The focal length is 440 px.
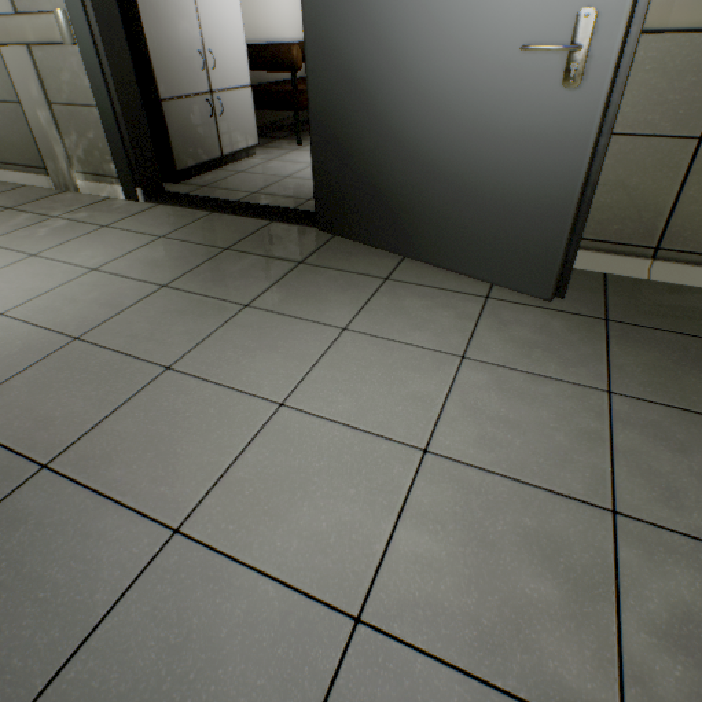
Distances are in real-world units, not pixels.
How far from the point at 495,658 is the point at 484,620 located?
0.07 meters

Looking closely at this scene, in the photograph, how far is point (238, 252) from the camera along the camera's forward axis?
2.52 m

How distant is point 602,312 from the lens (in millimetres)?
1924

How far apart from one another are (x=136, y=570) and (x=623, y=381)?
1599 mm

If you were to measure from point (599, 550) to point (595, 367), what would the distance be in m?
0.75

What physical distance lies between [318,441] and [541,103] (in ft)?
4.79

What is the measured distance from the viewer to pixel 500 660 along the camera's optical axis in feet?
2.94

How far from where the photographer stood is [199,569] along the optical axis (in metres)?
1.05

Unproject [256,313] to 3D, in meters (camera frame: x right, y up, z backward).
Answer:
(-0.43, 0.17, -1.97)

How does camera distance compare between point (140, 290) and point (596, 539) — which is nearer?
point (596, 539)

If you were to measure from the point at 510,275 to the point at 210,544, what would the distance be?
163 cm

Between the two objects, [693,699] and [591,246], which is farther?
[591,246]

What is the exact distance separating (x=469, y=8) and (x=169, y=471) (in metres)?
1.92

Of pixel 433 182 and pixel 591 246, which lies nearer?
pixel 433 182

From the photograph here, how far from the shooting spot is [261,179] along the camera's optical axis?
12.4 ft

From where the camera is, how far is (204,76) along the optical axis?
3623 mm

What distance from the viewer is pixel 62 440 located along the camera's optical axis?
1.38 metres

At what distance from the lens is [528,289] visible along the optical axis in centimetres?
198

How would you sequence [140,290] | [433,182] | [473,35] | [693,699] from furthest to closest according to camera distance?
[140,290] > [433,182] > [473,35] > [693,699]

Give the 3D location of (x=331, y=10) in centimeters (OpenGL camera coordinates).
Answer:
(-9, 156, -195)

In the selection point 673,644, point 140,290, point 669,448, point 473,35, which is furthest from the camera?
point 140,290

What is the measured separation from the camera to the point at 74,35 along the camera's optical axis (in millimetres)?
2739

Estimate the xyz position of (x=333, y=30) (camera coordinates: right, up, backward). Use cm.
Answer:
(-8, 150, -199)
